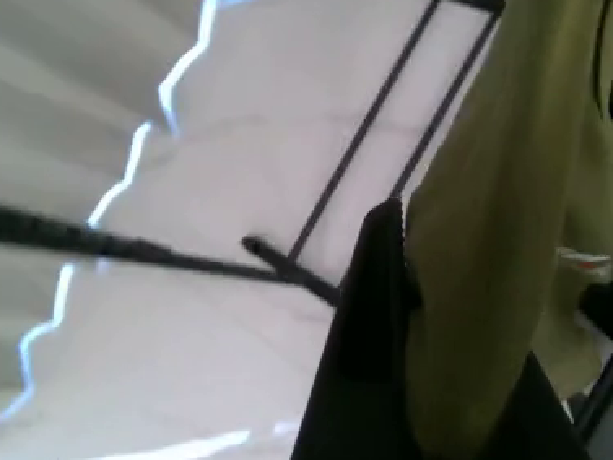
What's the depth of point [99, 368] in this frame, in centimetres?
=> 142.0 centimetres
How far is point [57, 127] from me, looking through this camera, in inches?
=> 50.6 inches
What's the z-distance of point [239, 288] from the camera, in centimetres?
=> 127.8 centimetres
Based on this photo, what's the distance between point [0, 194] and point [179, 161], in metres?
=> 0.405 metres
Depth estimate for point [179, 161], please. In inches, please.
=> 56.2 inches
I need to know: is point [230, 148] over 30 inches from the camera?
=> Yes
